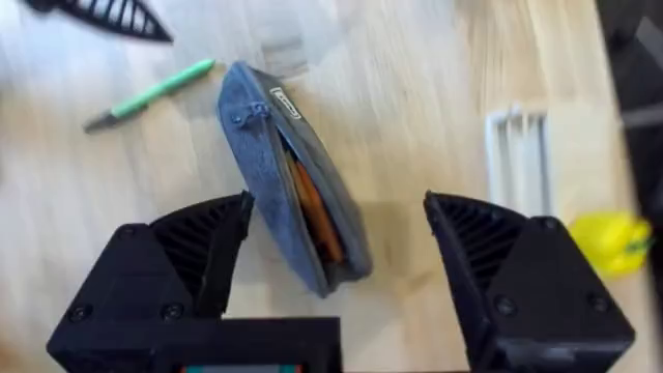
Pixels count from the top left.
Order the spot at 278,281 and the spot at 242,86 by distance to the camera: which is closest?

the spot at 242,86

What's the range from the camera to the spot at 166,85?

15.6 inches

Which one's further back, the spot at 282,207 or the spot at 646,345?

the spot at 646,345

How far back from the lens is the pouch near 293,197?

13.2 inches

